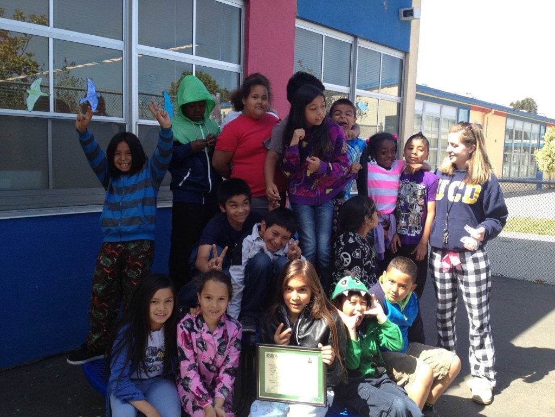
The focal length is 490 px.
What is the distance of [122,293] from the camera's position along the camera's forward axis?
3359 millimetres

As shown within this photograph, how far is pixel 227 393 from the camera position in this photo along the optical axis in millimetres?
2531

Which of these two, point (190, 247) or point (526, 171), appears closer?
point (190, 247)

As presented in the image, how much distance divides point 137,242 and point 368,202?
155 centimetres

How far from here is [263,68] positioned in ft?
16.5

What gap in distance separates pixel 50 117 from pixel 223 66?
178cm

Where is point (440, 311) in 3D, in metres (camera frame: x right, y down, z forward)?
(1.17, 0.74, 3.51)

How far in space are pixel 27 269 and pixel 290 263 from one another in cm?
195

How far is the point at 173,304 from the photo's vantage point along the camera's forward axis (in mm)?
2660

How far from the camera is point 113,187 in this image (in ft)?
10.7

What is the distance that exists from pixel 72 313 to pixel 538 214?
320 inches

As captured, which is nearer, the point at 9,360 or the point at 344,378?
the point at 344,378

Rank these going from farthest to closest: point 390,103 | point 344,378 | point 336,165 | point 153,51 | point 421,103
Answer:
point 421,103 > point 390,103 > point 153,51 > point 336,165 > point 344,378

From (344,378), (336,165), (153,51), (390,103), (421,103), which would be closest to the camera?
(344,378)

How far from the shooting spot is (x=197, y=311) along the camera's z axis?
2.65m

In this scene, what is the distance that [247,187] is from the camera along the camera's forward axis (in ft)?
10.5

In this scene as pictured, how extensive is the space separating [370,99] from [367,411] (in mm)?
5189

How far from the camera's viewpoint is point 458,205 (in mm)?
3391

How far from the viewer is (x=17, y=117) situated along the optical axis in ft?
11.3

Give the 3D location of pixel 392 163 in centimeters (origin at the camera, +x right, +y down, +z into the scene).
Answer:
(89, -35, 378)

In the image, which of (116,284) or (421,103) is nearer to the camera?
(116,284)

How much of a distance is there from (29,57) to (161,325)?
2.18m

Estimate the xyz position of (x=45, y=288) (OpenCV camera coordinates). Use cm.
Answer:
(-168, 58, 355)
